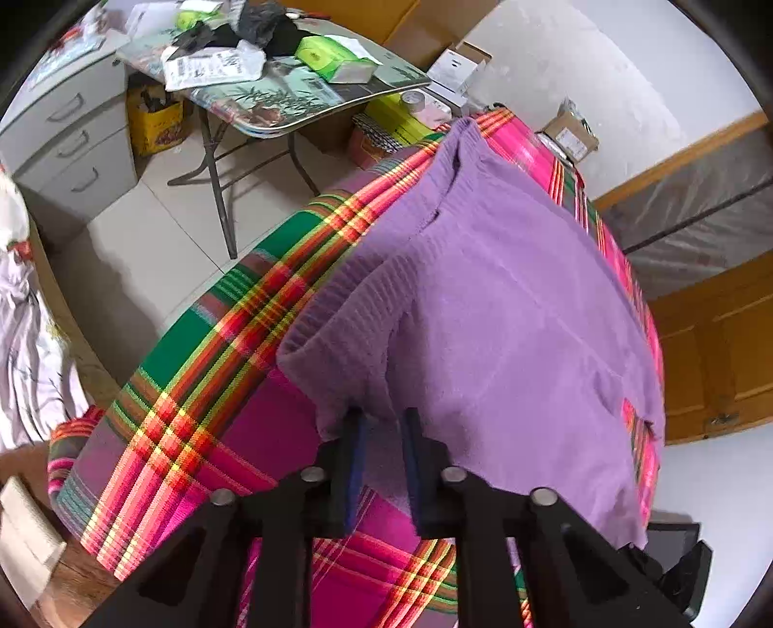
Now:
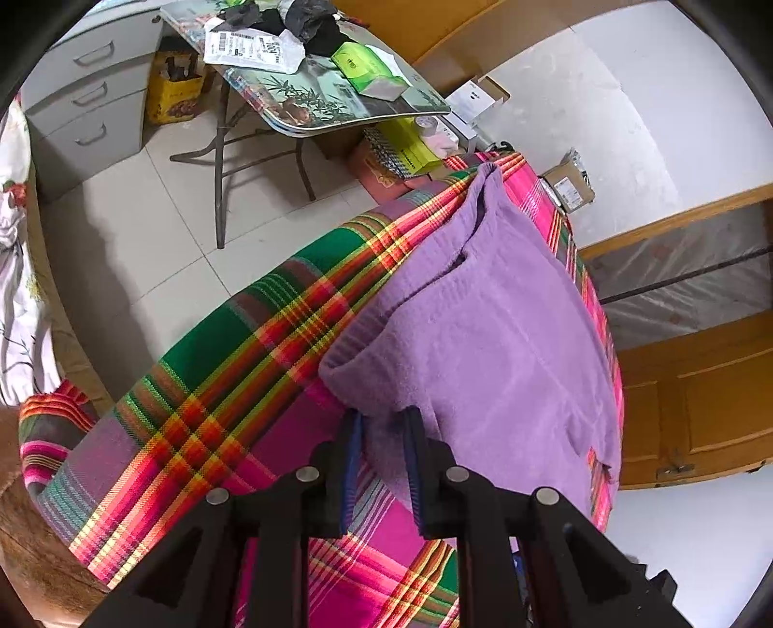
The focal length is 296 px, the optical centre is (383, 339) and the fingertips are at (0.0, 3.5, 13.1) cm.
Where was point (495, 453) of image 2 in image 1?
[504, 424]
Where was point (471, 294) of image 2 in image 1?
[448, 253]
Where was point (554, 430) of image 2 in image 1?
[580, 390]
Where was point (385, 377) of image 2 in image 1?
[352, 354]
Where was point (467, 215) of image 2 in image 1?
[438, 173]
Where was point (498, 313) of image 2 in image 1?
[489, 269]
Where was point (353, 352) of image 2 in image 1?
[312, 331]
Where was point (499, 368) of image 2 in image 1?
[496, 329]
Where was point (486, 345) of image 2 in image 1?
[476, 306]
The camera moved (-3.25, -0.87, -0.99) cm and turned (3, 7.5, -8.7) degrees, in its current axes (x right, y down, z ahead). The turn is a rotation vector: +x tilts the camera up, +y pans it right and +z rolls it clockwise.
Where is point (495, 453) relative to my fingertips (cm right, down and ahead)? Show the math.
In image 1: (504, 424)
Lens distortion: too large to triangulate
Estimated depth ≈ 16.5 cm
Right of the camera ≈ 6.9 cm
Down from the camera ≈ 7.1 cm
Offset = (right, down, depth) - fingertips = (6.9, 7.1, 16.5) - (0.0, 3.5, 13.1) = (6.9, 3.6, 3.4) cm
Would the fingertips close on that exact spot? no
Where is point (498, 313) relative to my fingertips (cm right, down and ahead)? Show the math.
In image 1: (489, 269)
Lens distortion: small
Corrected for the turn = (489, 269) rotated by (-3, -7.5, 8.7) degrees = (454, 301)
Parallax in x = 454 - 498 = -44 px
Pixels from centre = 454 - 383 = 71 px
Depth = (focal length * move right - pixels from centre * move ahead) / parallax = (296 * (-3.25) - 71 * (-0.99)) / (-44) = (-962 - (-70.29)) / (-44) = -891.71 / (-44) = 20.3 cm
Right of the camera ≈ 8.4 cm
Down from the camera ≈ -1.9 cm
Offset = (right, down, depth) - fingertips = (8.4, -1.9, 20.3) - (0.0, 3.5, 13.1) = (8.4, -5.4, 7.2) cm
Would the fingertips close on that exact spot? no
